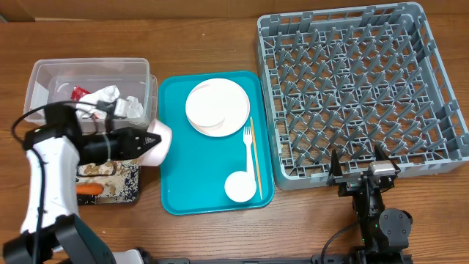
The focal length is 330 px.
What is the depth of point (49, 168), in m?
0.49
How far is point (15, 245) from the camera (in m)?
0.40
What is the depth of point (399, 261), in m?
0.63
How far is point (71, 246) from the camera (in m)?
0.41
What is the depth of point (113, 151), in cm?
67.3
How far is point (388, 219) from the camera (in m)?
0.59
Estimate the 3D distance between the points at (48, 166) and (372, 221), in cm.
56.0
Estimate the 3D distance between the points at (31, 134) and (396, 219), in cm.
64.8
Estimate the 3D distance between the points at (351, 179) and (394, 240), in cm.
15.0
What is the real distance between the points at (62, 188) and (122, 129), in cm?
21.2
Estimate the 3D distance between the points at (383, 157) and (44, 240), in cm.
63.9
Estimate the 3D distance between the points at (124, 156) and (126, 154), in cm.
0.5
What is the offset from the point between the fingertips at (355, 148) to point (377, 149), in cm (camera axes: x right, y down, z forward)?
4.7, 0.3, -1.0
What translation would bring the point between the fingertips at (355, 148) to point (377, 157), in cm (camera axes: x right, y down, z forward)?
5.0, 2.0, -0.3
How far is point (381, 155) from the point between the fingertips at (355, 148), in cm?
5.6
